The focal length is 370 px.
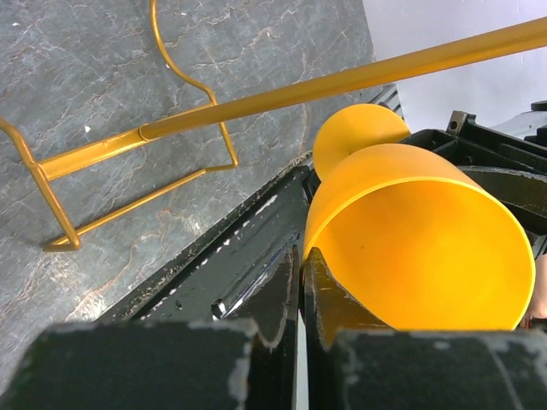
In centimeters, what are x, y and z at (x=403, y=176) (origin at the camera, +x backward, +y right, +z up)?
(-12.0, 4.4, 1.0)

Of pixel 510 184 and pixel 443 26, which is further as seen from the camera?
pixel 443 26

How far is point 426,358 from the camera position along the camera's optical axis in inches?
1.19

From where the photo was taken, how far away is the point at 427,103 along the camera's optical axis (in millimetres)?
738

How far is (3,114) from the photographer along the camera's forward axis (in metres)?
0.246

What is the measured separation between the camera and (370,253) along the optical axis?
7.31 inches

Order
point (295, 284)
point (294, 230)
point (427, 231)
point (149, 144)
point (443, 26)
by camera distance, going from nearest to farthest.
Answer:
point (295, 284), point (427, 231), point (149, 144), point (294, 230), point (443, 26)

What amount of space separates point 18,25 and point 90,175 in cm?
10.4

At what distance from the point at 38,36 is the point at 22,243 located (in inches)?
5.43

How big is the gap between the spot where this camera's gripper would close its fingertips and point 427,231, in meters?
0.068

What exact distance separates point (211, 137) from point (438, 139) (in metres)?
0.215

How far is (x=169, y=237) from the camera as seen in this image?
1.096ft

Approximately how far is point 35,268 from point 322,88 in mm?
219

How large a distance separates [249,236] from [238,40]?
0.698 ft

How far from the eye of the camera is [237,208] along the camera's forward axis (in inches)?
15.66

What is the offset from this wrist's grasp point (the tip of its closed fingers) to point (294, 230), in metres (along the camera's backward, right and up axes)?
(-0.319, 0.015, -0.013)

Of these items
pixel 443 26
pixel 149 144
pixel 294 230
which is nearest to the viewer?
pixel 149 144

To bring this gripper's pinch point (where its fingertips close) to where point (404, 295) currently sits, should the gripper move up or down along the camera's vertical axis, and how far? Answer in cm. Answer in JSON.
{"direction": "down", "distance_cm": 2.3}

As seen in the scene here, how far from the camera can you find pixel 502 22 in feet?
1.926

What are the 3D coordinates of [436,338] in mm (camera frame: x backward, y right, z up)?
(-31, 14, -12)

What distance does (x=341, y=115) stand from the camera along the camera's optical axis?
26.5 centimetres

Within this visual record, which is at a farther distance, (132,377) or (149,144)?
(149,144)

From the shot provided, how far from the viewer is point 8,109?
24.8cm

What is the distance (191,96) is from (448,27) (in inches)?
20.63

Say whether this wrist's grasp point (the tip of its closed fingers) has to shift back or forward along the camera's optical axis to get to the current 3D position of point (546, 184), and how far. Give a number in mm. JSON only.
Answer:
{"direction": "forward", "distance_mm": 44}

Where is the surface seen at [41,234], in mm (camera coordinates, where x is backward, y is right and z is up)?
(-260, -153, -20)

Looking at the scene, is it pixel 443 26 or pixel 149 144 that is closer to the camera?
pixel 149 144
